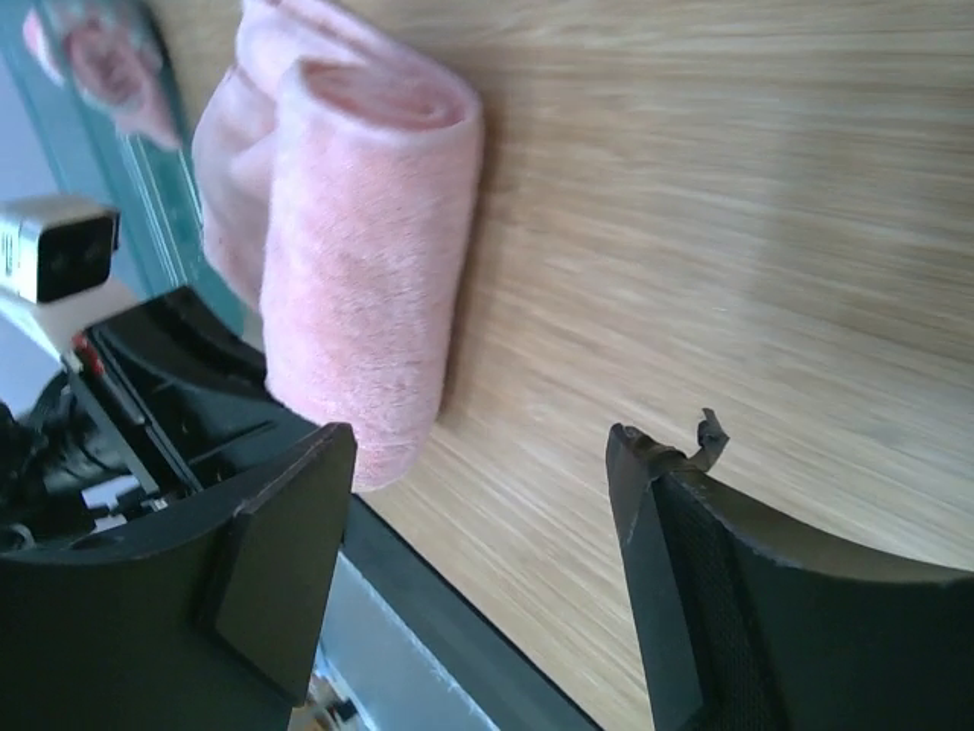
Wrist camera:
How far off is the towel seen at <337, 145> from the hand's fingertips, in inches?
roughly 4.4in
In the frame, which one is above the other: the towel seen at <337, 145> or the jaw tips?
the towel seen at <337, 145>
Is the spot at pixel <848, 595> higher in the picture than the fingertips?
no
